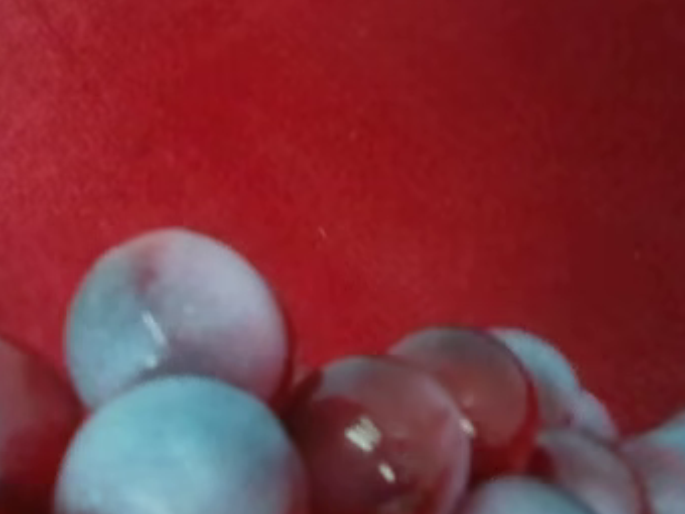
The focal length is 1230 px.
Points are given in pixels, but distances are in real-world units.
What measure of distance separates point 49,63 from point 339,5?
0.104 metres

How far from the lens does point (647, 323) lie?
1.181ft

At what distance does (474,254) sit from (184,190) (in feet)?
0.319

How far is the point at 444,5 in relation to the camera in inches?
15.74

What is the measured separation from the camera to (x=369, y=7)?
0.405 m

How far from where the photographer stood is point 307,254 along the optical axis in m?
0.388

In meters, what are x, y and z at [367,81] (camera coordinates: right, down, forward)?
(0.008, -0.057, 0.399)

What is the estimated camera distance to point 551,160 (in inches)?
14.95

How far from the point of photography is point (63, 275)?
40.3 cm

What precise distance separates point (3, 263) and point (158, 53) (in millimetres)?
88

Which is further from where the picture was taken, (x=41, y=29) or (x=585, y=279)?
(x=41, y=29)

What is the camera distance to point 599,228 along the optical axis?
1.216 feet

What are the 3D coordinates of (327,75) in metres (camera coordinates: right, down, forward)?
(-0.005, -0.059, 0.402)

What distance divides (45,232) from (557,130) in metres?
0.169

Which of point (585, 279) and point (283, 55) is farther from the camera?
point (283, 55)

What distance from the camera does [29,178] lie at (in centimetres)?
41.5
